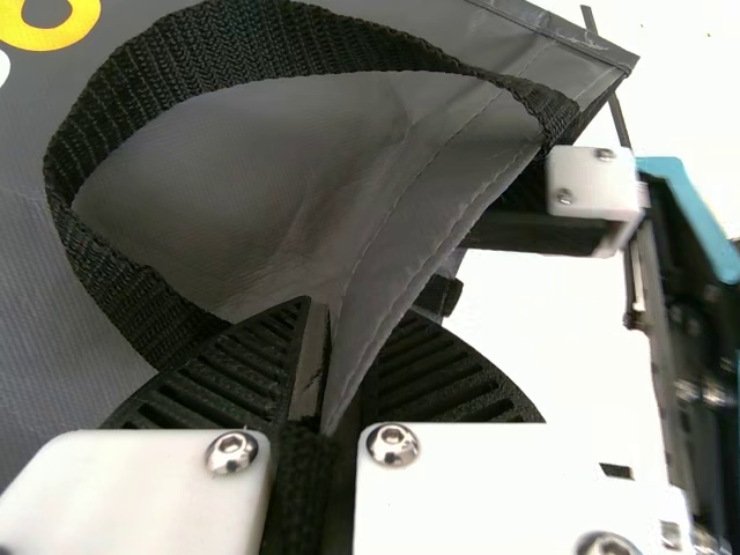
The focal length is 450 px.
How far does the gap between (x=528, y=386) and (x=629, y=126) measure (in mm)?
324

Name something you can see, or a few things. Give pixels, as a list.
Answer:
- webbing handle (73,185)

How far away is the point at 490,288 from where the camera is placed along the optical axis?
1.258 feet

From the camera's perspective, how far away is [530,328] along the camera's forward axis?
0.392 metres

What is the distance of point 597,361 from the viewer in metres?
0.413

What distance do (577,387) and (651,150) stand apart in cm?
29.5

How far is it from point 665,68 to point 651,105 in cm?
6.8

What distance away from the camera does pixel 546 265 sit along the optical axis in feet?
1.354

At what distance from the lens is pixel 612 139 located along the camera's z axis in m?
0.486

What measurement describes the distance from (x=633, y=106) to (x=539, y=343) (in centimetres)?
31.4

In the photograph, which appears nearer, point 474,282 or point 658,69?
point 474,282

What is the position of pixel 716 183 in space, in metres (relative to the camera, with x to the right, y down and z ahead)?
(0.418, -0.105, 0.538)

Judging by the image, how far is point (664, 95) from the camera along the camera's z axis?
534 millimetres

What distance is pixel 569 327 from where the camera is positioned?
1.340ft

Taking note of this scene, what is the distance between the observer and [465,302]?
37.0cm

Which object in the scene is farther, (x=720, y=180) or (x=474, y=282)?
(x=720, y=180)

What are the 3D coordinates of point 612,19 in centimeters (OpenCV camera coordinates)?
(28.4, -29.4, 52.3)
